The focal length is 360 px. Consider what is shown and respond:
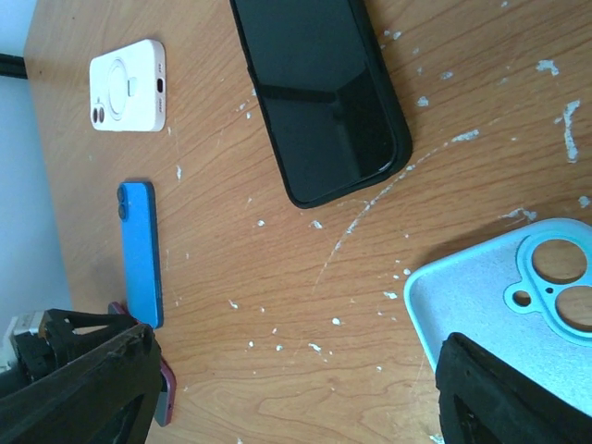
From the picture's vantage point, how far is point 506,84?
135 millimetres

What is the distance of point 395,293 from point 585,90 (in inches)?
4.29

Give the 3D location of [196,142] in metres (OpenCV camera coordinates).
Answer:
(-0.077, -0.061, 0.283)

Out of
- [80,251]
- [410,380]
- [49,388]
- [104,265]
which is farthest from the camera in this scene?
[80,251]

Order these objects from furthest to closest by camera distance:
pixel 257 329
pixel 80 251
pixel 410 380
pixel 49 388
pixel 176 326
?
pixel 80 251, pixel 176 326, pixel 257 329, pixel 410 380, pixel 49 388

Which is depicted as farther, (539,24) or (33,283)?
(33,283)

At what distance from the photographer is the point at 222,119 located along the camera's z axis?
25.7cm

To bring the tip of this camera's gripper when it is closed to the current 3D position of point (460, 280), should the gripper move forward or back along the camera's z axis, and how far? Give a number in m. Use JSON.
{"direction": "forward", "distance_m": 0.057}

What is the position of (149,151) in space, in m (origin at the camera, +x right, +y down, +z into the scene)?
(-0.138, -0.065, 0.340)

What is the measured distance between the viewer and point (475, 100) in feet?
0.468

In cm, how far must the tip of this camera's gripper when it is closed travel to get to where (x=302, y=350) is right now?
13.9

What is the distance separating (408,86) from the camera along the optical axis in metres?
0.161

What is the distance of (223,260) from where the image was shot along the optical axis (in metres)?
0.275

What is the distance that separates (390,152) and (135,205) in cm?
28.1

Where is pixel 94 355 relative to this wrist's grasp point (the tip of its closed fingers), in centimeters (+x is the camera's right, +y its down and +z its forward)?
(-4.2, -0.5, -2.3)

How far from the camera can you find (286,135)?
20.0 centimetres

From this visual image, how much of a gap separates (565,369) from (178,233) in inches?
10.93

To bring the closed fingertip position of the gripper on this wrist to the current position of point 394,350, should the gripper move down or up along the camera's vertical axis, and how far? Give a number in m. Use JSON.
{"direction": "down", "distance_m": 0.032}

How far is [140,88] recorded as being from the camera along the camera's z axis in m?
0.314

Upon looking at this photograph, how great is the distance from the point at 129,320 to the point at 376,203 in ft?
1.075

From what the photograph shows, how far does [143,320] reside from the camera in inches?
14.61

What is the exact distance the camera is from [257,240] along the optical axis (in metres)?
0.244

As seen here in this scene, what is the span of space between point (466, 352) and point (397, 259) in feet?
0.309

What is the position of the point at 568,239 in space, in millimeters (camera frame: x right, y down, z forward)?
(95, 7, 125)

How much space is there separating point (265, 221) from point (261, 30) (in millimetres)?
113

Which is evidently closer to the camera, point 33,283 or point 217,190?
point 217,190

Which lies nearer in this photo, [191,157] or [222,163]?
[222,163]
